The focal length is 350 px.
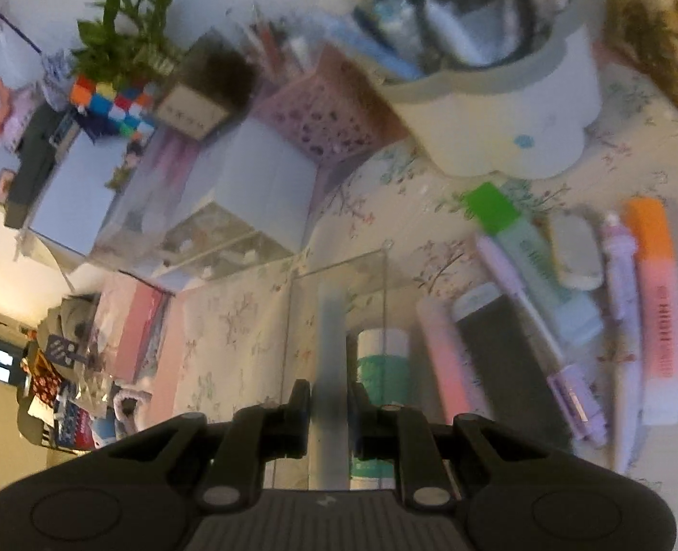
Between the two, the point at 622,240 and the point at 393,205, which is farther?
the point at 393,205

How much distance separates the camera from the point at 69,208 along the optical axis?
25.5 cm

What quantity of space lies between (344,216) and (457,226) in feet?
0.311

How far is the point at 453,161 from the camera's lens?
22.1 centimetres

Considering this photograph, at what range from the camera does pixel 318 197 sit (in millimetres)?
327

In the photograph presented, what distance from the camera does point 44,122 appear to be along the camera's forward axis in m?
0.246

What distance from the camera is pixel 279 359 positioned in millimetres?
271

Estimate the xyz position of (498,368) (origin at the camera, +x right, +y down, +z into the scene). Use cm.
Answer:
(8.4, 4.7, 17.1)

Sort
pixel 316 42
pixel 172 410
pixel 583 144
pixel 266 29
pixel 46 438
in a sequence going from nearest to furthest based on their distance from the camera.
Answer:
pixel 583 144, pixel 266 29, pixel 316 42, pixel 172 410, pixel 46 438

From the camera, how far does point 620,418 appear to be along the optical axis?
0.114 meters

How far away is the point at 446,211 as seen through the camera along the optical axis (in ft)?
0.775

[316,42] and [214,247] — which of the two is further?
[214,247]

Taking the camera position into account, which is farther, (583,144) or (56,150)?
(56,150)

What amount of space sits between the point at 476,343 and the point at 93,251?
13.46 inches

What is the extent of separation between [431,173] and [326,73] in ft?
0.378

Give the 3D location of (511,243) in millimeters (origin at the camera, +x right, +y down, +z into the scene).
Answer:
(97, -20, 185)

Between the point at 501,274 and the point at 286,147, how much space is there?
8.87 inches

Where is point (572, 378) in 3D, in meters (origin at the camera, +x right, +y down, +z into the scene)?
(0.113, 0.046, 0.139)

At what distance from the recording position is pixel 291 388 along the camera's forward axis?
0.830 ft

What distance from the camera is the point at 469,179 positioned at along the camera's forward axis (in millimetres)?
234

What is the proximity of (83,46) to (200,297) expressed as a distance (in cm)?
30.8

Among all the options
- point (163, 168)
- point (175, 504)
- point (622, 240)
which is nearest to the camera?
point (175, 504)

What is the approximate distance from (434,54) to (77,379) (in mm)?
806
